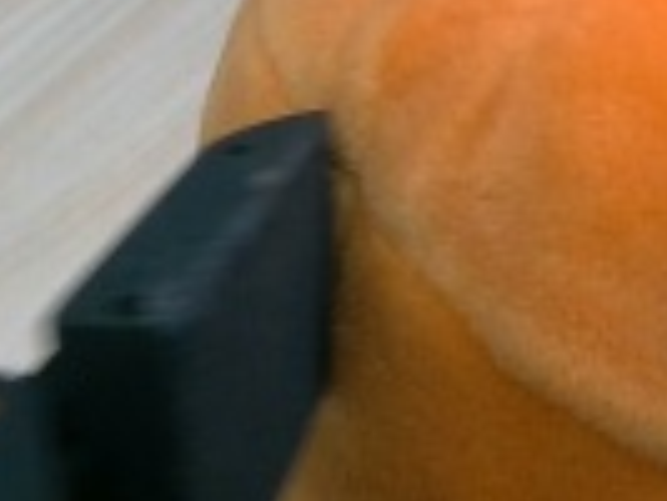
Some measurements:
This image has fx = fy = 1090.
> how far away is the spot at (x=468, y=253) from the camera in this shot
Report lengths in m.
About 0.082 meters.
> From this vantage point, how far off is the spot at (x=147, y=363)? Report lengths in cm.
It's roughly 6.8 centimeters from the lens.
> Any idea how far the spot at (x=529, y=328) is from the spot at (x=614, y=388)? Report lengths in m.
My estimate is 0.007 meters.
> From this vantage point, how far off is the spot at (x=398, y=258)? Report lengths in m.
The camera is 0.086 meters from the spot at (x=398, y=258).
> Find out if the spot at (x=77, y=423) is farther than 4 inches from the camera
nope
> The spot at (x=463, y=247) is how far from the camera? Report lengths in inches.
Somewhere near 3.2 inches.
